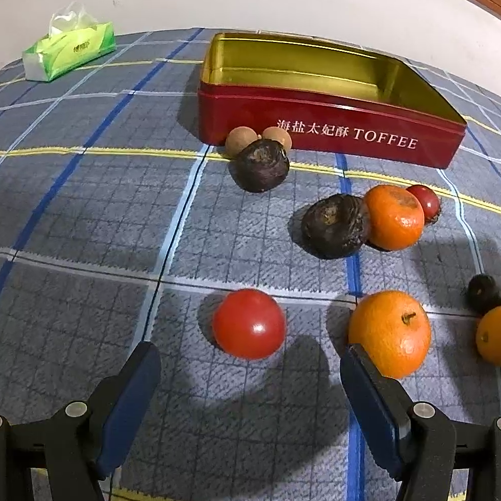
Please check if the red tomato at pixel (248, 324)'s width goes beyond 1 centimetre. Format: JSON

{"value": true}

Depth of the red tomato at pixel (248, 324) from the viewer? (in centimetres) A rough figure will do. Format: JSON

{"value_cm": 12}

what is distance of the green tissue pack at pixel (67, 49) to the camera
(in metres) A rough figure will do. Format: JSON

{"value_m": 0.31}

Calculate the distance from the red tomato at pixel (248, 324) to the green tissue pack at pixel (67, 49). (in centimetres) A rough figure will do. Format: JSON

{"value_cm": 46}

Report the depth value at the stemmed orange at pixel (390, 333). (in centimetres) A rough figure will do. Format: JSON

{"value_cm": 12}

